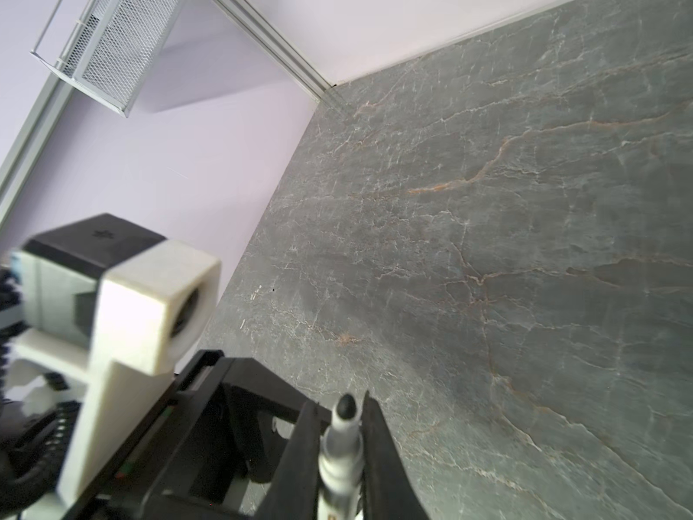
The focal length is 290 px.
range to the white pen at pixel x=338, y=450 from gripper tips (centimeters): 2
